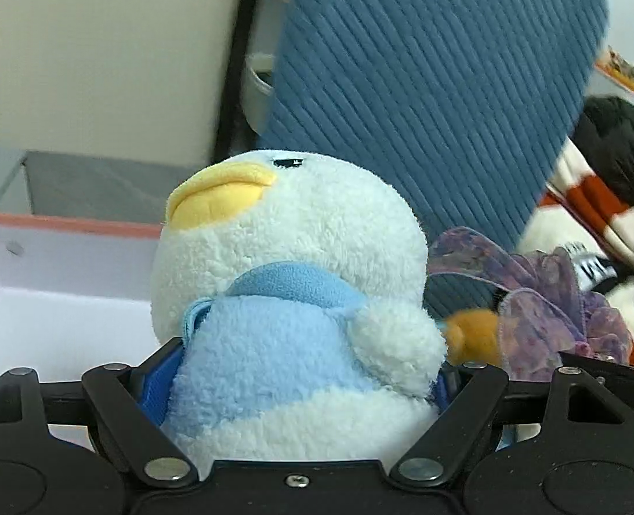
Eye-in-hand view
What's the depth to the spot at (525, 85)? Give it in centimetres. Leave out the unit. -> 41.9
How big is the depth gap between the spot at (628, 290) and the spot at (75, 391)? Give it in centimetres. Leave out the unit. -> 39.0
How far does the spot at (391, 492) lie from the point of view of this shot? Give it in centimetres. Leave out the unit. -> 5.7
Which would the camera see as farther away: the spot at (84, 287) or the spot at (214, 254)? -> spot at (84, 287)
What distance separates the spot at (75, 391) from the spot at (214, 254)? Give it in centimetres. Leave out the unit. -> 6.4
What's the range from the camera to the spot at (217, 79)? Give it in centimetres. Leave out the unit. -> 39.5
